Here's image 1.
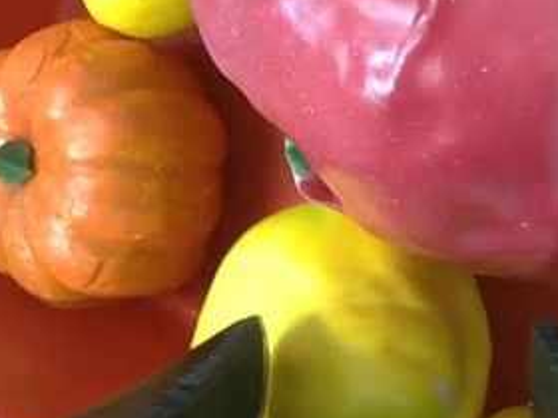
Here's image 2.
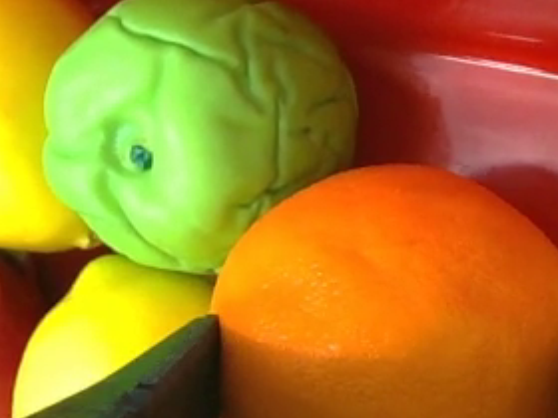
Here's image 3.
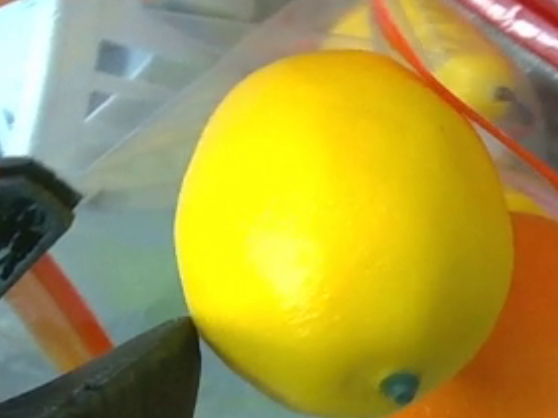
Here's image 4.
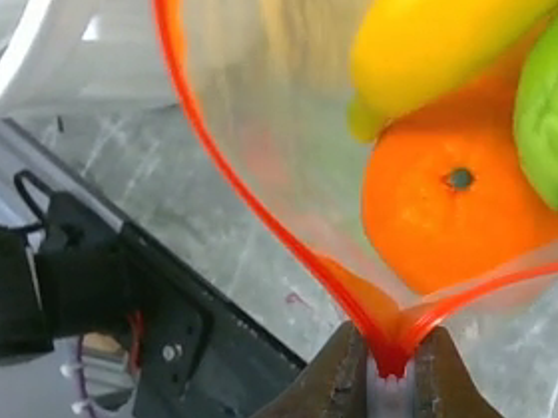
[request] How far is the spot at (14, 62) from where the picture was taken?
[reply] 38.6 cm
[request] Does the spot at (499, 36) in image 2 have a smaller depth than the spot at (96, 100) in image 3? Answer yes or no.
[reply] yes
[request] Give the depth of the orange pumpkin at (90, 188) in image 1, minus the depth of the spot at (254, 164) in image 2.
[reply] 5.4 cm
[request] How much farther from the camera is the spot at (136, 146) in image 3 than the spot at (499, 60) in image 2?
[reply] 21.0 cm
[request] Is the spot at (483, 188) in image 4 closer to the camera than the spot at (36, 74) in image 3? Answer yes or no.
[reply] yes
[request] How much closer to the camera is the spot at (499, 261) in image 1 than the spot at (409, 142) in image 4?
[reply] 10.9 cm
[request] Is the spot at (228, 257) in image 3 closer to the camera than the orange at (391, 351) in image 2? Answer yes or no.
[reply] no
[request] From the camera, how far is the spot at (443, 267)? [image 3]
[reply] 13.4 cm
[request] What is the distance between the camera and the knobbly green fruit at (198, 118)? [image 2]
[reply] 15.5 cm
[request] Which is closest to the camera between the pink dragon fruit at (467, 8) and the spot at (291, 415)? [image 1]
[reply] the pink dragon fruit at (467, 8)
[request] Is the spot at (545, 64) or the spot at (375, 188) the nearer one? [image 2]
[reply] the spot at (375, 188)
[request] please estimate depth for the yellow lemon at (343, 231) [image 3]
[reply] 13.3 cm
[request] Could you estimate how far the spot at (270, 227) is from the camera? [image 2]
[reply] 14.2 cm
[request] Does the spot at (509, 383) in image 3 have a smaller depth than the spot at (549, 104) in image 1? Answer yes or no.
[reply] no
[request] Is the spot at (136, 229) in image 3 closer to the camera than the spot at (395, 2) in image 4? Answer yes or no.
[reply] no
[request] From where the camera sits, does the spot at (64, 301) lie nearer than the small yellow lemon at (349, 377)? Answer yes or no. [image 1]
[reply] no
